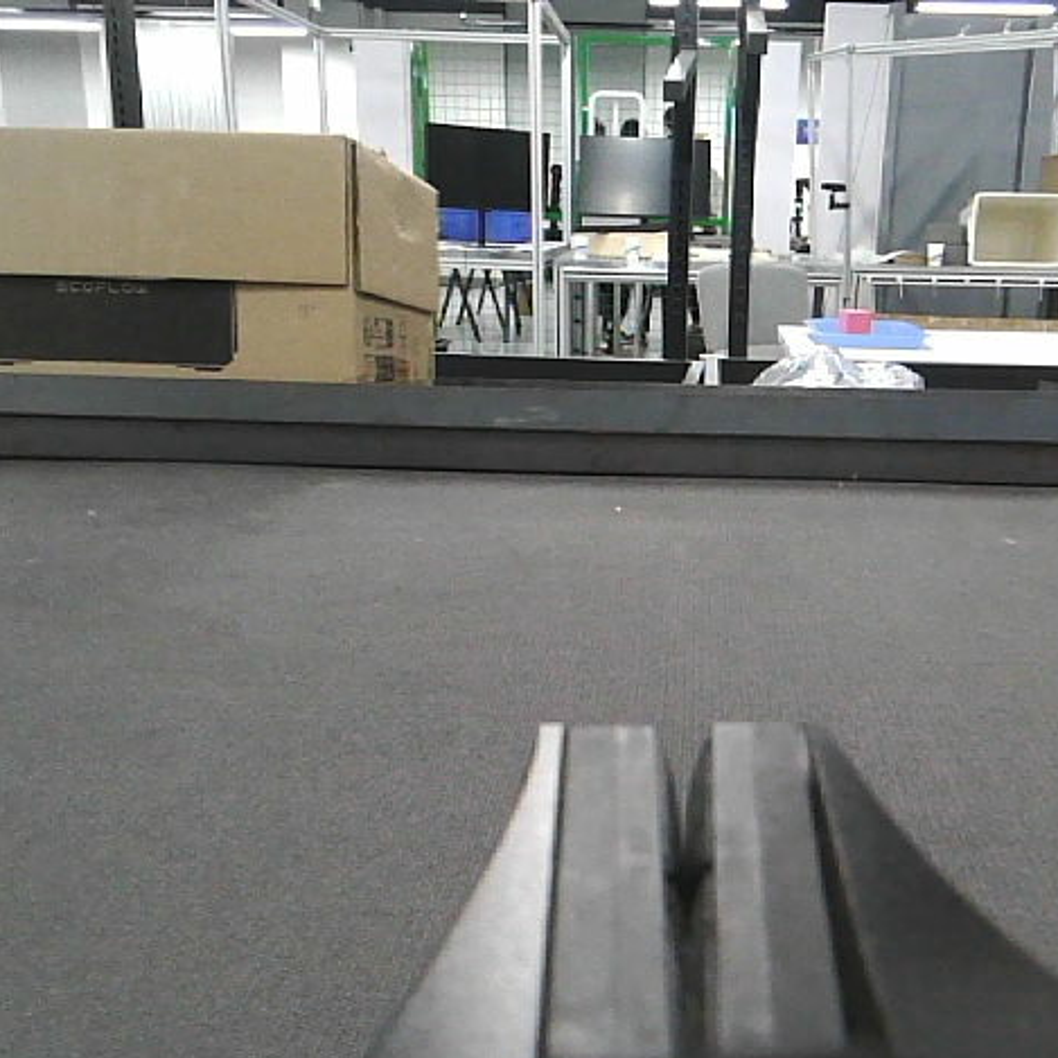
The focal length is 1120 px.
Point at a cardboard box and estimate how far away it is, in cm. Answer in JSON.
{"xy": [122, 253], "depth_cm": 98.1}
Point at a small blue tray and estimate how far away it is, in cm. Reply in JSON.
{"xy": [889, 337], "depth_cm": 218.3}
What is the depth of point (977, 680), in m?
0.59
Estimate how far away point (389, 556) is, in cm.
76.9
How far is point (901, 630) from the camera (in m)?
0.65
